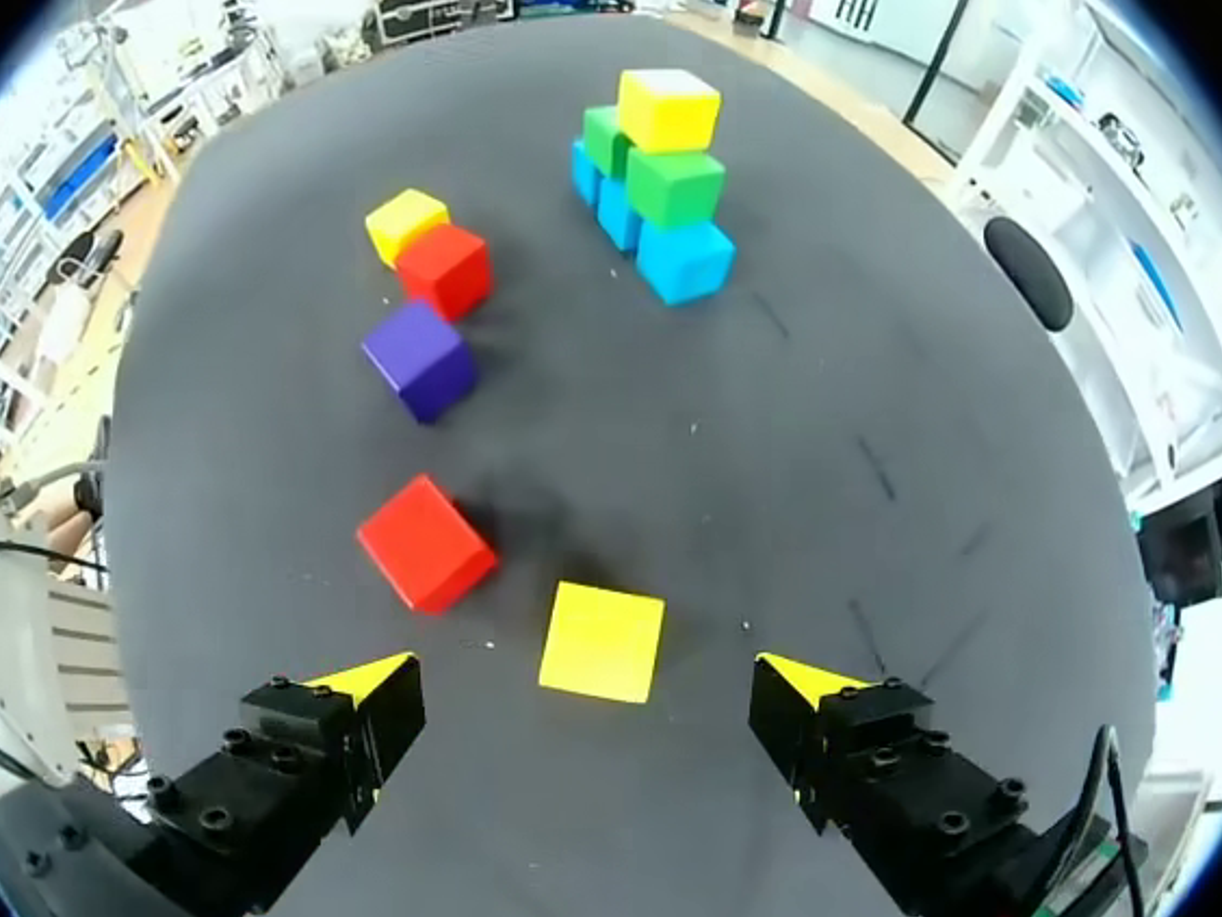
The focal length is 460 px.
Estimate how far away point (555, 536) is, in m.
0.160
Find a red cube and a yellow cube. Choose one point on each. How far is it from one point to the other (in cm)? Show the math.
Red cube: pixel (419, 538), depth ≈ 12.6 cm
Yellow cube: pixel (601, 640), depth ≈ 12.0 cm
Gap across the image ≈ 5.9 cm
Depth gap = 12.6 − 12.0 = 0.6 cm
Distance = √(gap across the image² + depth gap²) = √(5.9² + 0.6²) = 5.9 cm
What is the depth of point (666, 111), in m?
0.126
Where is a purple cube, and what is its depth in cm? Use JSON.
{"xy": [419, 352], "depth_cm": 14.5}
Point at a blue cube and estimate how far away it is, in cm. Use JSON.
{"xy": [683, 261], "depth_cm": 16.7}
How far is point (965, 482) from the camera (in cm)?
17.8
